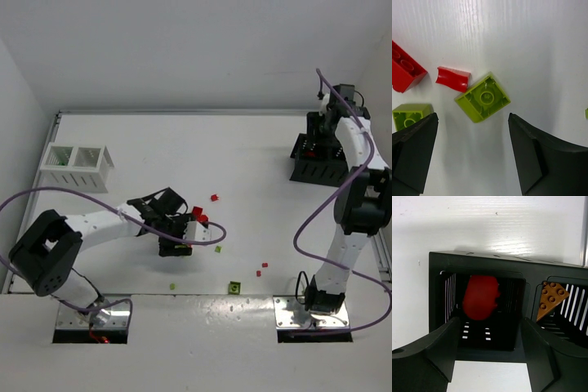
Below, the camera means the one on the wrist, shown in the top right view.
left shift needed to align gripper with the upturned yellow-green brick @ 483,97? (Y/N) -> N.
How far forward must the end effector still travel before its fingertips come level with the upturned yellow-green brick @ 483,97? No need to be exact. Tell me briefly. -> The upturned yellow-green brick @ 483,97: 15 mm.
